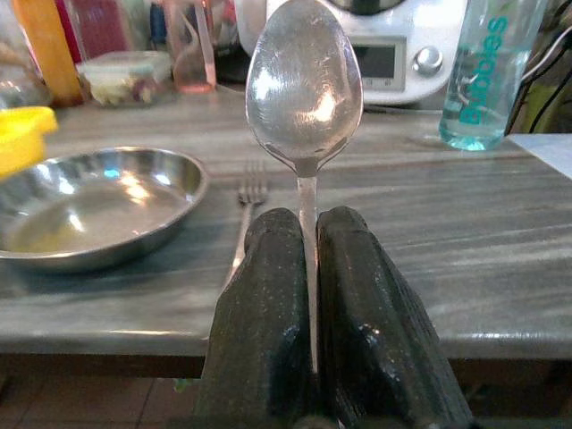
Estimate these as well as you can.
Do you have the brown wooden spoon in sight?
No
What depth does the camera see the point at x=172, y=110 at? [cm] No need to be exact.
54
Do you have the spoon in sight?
Yes
